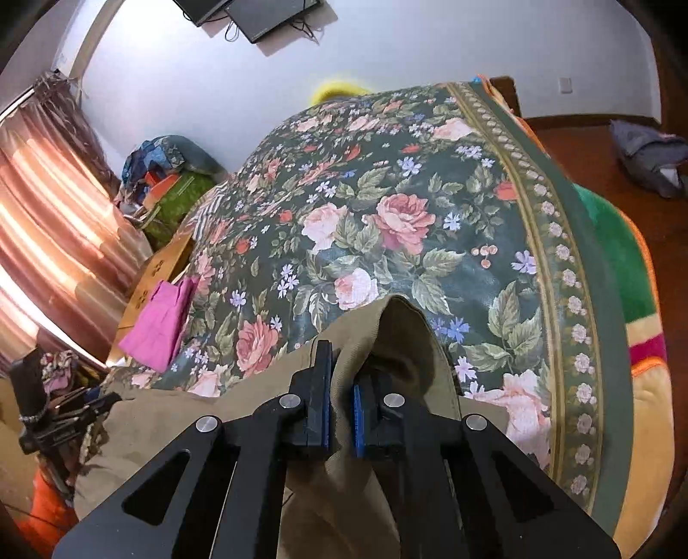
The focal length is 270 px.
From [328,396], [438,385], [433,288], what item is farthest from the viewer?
[433,288]

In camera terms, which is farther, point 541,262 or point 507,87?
point 507,87

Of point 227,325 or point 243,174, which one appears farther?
point 243,174

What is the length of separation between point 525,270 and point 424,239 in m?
0.079

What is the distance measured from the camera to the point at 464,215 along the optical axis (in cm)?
18.0

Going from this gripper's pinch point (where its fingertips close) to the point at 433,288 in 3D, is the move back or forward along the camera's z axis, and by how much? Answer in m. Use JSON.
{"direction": "forward", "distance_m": 0.045}

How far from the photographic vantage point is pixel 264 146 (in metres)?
0.557

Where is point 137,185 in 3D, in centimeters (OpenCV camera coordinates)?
(-134.6, -67.9, 133.0)

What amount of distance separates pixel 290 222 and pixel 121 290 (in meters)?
1.784

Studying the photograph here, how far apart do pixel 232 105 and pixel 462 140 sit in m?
1.491

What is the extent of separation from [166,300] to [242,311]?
10.72 inches

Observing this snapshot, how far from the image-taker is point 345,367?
9.3cm

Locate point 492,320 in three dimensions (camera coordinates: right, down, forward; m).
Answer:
(0.098, 0.022, 0.145)

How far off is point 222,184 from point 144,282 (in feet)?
1.682

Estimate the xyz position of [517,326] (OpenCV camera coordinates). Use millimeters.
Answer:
(112, 25, 135)

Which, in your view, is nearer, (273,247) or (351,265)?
(351,265)

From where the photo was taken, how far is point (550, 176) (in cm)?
15.4

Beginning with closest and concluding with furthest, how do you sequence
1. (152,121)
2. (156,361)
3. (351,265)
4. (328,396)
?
(328,396) → (351,265) → (156,361) → (152,121)

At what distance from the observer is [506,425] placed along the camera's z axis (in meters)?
0.108

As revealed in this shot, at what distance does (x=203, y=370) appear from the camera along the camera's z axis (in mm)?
259

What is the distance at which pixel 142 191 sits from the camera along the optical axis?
1373 mm

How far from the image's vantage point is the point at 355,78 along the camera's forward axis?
1008mm

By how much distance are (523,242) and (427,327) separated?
0.326 feet

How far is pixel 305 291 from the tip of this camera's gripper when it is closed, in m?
0.094

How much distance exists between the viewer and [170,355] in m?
0.306

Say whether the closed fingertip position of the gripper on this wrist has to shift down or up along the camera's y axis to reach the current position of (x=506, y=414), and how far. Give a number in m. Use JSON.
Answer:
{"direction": "down", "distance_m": 0.035}

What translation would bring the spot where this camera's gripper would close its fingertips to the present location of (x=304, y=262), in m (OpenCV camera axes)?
(-0.028, -0.056, 0.095)
